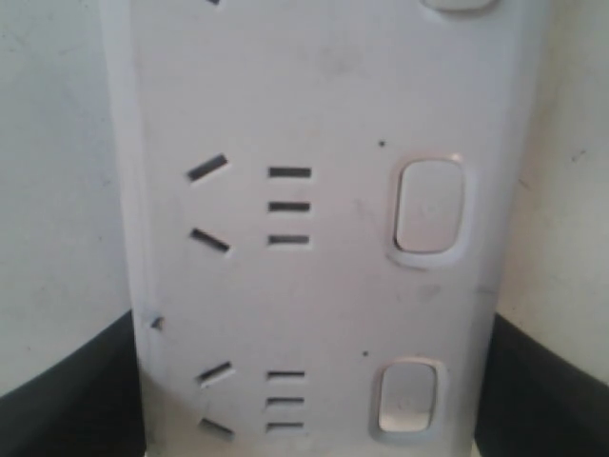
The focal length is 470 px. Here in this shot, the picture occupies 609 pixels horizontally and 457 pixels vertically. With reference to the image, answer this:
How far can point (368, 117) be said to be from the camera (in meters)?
0.071

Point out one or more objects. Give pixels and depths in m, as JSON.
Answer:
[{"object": "switches", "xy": [430, 209], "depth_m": 0.077}]

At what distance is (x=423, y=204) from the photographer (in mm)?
77

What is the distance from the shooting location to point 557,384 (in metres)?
0.078

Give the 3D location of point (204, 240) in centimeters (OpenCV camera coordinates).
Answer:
(-1.6, 0.5, 7.8)

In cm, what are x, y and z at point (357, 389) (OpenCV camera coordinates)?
(1.0, 3.4, 8.8)

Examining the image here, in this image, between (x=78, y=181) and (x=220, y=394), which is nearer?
(x=220, y=394)

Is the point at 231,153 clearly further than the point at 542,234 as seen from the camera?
No

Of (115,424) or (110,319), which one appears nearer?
(115,424)

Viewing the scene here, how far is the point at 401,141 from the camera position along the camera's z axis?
0.239ft

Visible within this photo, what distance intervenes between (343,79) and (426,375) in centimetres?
5.7

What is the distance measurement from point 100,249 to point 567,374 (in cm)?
10.4

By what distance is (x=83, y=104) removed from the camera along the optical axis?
10.6 cm

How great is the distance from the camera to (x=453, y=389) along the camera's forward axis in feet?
0.296

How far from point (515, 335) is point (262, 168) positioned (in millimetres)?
62

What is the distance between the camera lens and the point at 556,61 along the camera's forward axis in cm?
10.7

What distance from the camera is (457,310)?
0.083m

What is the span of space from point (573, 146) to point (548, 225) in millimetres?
20
